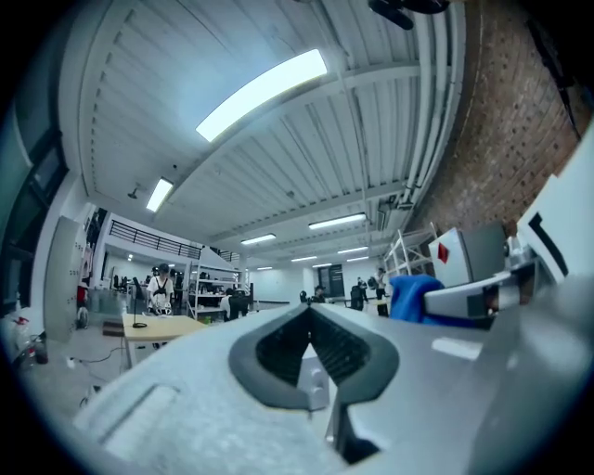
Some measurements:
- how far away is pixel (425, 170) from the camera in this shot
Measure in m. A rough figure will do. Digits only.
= 1.3
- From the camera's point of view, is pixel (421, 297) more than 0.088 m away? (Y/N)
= Y
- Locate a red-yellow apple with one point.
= red-yellow apple not found
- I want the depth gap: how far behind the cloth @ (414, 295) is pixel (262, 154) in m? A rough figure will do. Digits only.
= 1.4
